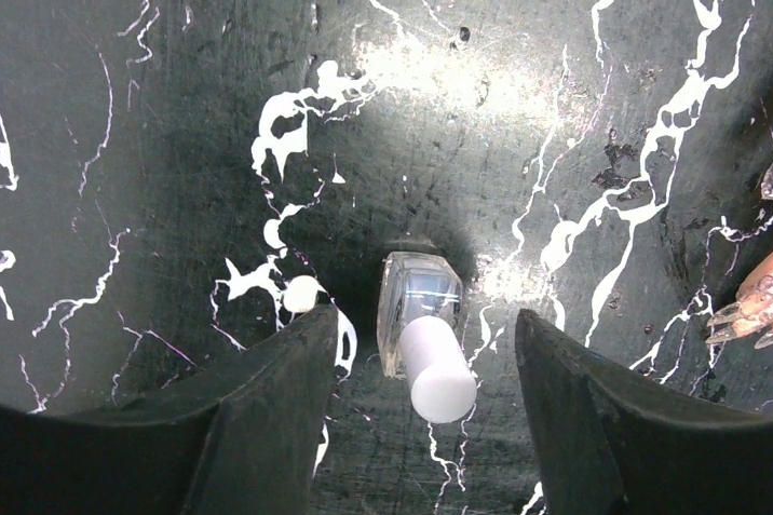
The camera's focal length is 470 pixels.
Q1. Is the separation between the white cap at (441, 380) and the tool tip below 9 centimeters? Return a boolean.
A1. true

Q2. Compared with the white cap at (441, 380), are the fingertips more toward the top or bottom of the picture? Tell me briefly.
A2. The fingertips are nearer the top of the picture than the white cap at (441, 380).

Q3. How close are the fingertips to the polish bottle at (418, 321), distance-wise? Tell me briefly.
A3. From the end effector fingertips to the polish bottle at (418, 321) it is 18 millimeters.

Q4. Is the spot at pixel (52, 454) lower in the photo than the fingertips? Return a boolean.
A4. True.

